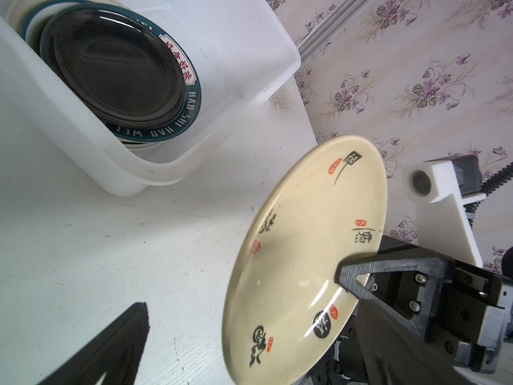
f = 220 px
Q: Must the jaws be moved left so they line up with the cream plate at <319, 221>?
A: no
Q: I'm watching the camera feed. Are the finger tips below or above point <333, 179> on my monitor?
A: In the frame, the finger tips are below point <333, 179>.
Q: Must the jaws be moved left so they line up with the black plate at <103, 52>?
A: yes
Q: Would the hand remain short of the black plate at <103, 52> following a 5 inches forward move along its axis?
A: yes
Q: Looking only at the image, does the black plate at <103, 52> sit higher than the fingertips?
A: Yes.
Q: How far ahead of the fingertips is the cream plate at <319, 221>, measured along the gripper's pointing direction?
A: 0.063 meters from the fingertips.
